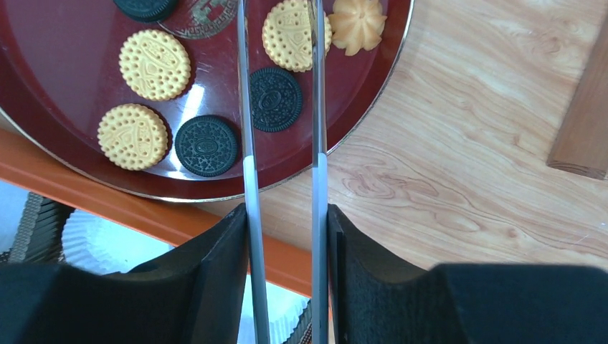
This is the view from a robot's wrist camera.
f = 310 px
**Question:** What's the approach distance from the fingertips to the dark red plate at (x=64, y=36) (millimeters)?
**Answer:** 129 mm

**Question:** Please estimate the fingertips' distance from the black cookie at (x=206, y=143). (in millimeters)
**Answer:** 105 mm

**Question:** Does the golden cookie at (x=155, y=61) lie closer than 61 mm to the tips of the claw? Yes or no?
**Answer:** No

**Question:** The dark red plate at (x=64, y=36) on the left side of the tool? Yes or no?
**Answer:** Yes

